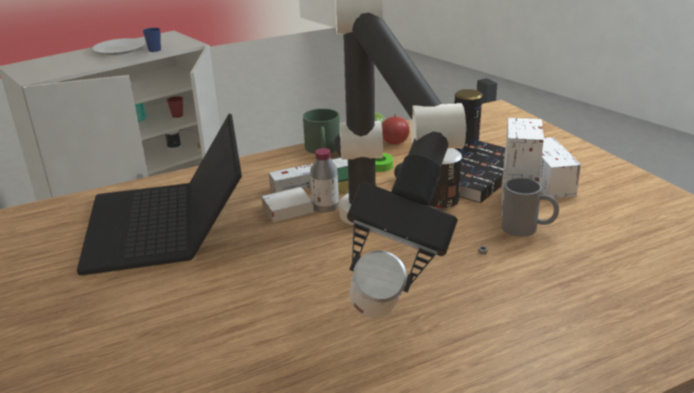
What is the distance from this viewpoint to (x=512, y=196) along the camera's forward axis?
125.0cm

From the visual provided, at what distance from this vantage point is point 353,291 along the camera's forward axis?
0.953m

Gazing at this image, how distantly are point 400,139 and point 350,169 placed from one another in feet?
1.225

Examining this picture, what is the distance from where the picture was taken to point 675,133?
3885 millimetres

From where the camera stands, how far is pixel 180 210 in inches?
54.56

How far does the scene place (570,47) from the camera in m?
4.321

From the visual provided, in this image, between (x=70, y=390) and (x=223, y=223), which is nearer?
(x=70, y=390)

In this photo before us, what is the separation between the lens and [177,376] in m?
0.978

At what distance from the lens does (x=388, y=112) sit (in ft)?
14.158

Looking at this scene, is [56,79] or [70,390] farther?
[56,79]

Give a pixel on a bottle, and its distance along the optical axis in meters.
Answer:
[324,182], 1.351 meters

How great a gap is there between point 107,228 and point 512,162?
2.627ft

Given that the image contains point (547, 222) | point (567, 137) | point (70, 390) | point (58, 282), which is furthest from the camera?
point (567, 137)

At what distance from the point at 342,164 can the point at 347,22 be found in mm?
424

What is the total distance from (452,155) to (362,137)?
20.6cm

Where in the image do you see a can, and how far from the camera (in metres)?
(377, 283), 0.923 metres

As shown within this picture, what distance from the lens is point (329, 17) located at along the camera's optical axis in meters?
6.223

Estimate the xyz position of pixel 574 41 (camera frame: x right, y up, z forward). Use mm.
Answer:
(1446, 984, 4279)

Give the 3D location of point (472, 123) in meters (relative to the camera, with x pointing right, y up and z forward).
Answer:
(0.303, 0.177, 1.628)
